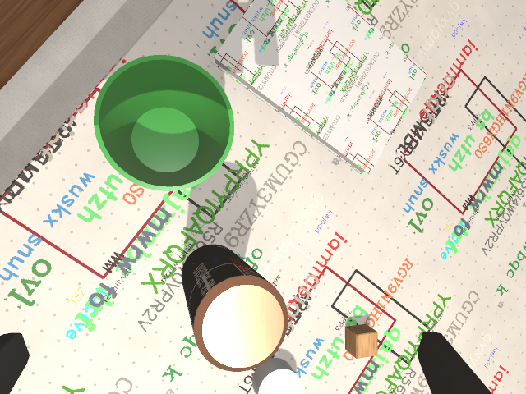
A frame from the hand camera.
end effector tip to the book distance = 29.5 cm
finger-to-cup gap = 25.1 cm
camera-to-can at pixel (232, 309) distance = 19.7 cm
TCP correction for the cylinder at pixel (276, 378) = right 2.2 cm; down 20.6 cm
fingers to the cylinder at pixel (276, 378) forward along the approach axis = 15.6 cm
